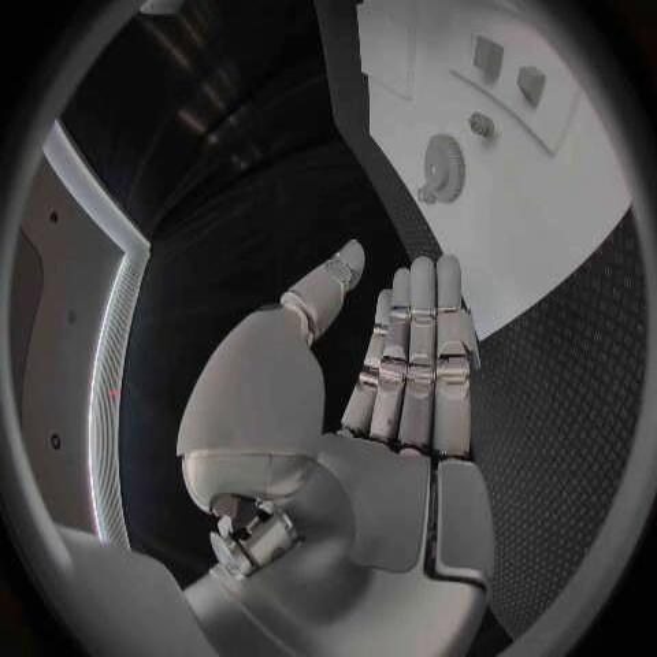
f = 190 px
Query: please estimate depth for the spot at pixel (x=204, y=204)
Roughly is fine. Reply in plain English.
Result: The camera sees the spot at pixel (x=204, y=204) at a depth of 1.16 m.
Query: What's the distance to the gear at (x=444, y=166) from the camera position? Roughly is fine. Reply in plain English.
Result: The gear at (x=444, y=166) appears at a camera distance of 0.14 m.
